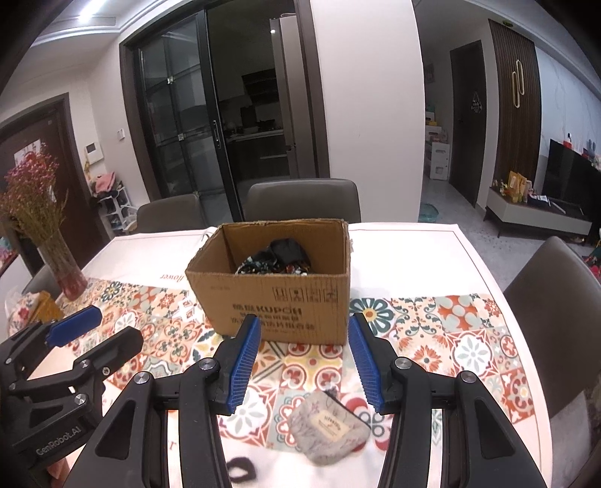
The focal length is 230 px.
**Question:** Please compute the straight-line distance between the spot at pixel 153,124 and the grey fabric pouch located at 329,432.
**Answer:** 2.17 meters.

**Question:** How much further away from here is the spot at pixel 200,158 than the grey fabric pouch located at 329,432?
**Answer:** 1.31 meters.

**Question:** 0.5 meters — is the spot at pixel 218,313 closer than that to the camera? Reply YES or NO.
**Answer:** YES.

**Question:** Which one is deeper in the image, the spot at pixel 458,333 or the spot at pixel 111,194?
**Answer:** The spot at pixel 111,194.

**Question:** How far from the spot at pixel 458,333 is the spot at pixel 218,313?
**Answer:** 0.41 meters.

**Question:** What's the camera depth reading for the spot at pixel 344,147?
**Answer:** 1.25 meters.

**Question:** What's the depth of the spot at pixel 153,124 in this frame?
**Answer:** 1.37 meters.

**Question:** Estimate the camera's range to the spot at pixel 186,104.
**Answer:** 1.27 meters.

